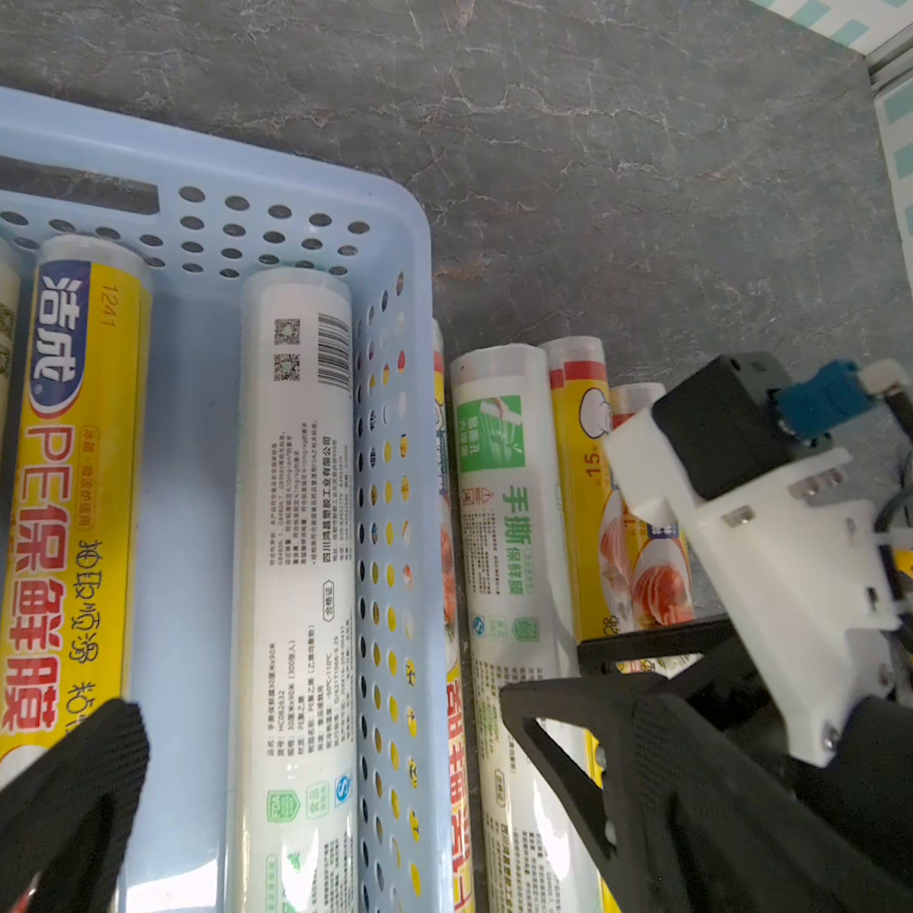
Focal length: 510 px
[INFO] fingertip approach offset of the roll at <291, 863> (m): 0.030
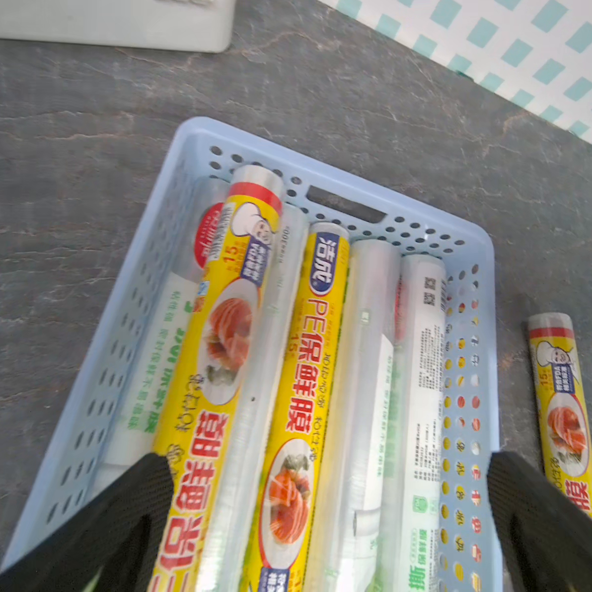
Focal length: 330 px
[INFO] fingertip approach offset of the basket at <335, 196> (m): 0.200
